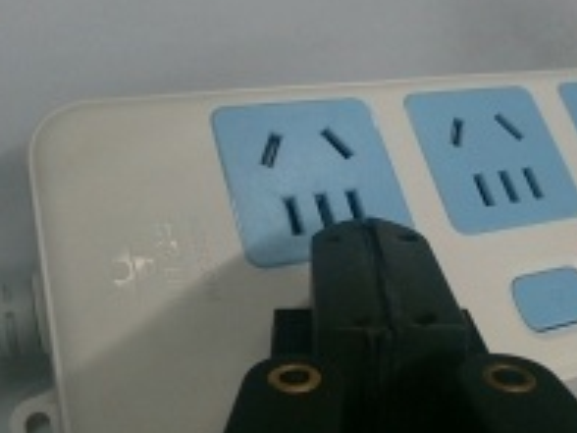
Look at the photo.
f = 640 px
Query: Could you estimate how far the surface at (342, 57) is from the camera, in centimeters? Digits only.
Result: 18.2
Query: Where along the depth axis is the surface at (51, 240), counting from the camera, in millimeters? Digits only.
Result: 106
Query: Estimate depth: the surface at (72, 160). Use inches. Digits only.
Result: 4.5
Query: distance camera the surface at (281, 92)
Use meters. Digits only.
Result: 0.131
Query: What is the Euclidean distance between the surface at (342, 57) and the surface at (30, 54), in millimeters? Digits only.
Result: 82
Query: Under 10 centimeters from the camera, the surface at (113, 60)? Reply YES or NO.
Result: NO
